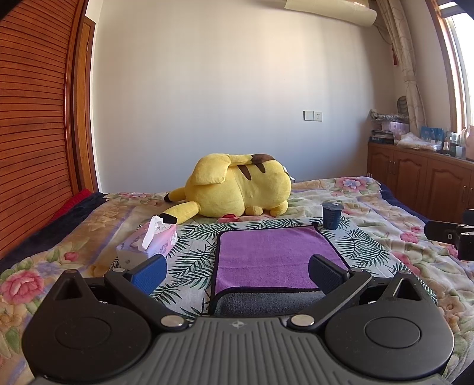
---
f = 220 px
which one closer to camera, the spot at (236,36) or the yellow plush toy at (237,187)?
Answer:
the yellow plush toy at (237,187)
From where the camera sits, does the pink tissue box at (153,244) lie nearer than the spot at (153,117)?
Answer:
yes
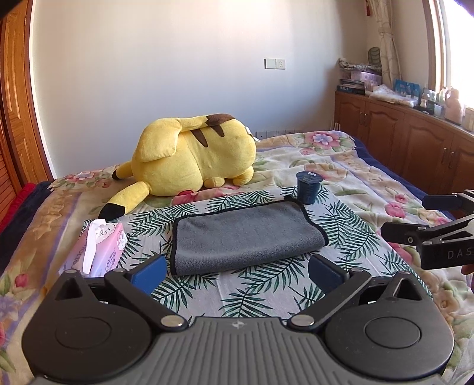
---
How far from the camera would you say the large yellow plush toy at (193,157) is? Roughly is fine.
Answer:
approx. 0.60 m
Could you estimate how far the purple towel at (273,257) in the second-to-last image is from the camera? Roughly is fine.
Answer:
approx. 0.47 m
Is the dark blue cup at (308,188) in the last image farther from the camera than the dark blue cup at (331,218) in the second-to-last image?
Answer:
no
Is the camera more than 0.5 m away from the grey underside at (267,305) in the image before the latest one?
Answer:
no
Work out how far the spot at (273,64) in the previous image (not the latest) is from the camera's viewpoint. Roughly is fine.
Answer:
approx. 1.49 m
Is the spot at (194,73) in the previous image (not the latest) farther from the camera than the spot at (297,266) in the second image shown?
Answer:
yes
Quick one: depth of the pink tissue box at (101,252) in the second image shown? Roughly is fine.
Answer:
approx. 0.32 m
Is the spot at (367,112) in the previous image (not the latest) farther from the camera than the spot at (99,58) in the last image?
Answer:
yes
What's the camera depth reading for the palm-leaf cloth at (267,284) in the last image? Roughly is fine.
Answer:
approx. 0.33 m
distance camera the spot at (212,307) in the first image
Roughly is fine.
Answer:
approx. 0.30 m
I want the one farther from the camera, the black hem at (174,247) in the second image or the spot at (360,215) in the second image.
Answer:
the spot at (360,215) in the second image
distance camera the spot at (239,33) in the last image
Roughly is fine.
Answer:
approx. 1.21 m
